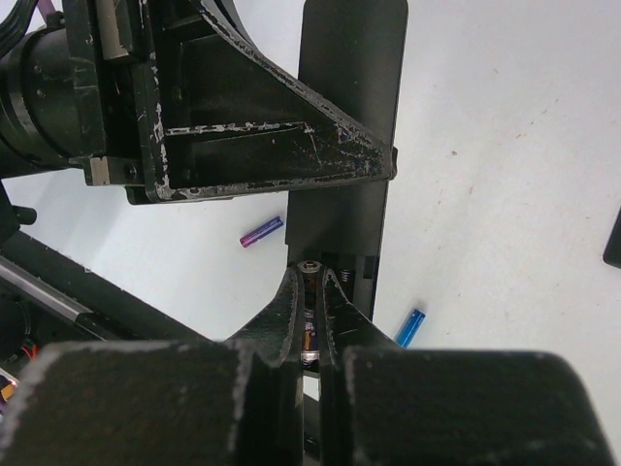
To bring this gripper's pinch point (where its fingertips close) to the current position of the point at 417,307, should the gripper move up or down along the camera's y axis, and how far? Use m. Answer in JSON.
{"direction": "down", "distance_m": 0.046}

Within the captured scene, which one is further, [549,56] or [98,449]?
[549,56]

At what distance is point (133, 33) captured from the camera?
0.13 m

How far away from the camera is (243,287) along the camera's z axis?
1.164ft

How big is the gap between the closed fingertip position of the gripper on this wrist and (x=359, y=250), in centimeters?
2.4

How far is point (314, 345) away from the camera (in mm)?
131

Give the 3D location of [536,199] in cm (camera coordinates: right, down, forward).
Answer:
(19.3, -3.1, 32.9)

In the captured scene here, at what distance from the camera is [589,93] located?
1.104 ft

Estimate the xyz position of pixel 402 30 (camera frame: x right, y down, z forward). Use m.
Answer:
(0.033, -0.078, 0.144)

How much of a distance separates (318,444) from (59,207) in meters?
0.36

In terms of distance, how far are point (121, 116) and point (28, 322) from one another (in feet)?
1.09

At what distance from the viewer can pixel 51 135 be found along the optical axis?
0.16m

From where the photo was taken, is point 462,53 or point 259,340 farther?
point 462,53

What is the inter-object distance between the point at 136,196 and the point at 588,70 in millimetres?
394

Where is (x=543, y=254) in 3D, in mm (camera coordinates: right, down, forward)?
(196, 17, 322)

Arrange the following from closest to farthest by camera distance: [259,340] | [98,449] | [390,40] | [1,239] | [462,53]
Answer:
[98,449]
[259,340]
[390,40]
[1,239]
[462,53]

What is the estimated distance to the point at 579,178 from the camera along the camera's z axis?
326 mm

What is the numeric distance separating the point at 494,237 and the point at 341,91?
0.788 ft

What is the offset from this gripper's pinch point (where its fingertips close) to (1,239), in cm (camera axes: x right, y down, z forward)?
(-16.3, -1.5, 4.7)

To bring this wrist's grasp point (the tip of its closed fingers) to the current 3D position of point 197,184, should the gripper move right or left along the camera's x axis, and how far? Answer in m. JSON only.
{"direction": "left", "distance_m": 0.046}

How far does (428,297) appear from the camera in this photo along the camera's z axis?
1.084 feet

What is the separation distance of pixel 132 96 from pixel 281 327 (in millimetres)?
108

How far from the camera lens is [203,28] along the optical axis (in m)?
0.14

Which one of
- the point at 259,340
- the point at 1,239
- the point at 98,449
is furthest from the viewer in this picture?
the point at 1,239

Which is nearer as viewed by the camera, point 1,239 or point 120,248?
point 1,239

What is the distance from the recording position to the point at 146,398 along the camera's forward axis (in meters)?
0.03

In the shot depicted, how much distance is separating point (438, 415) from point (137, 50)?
5.80 inches
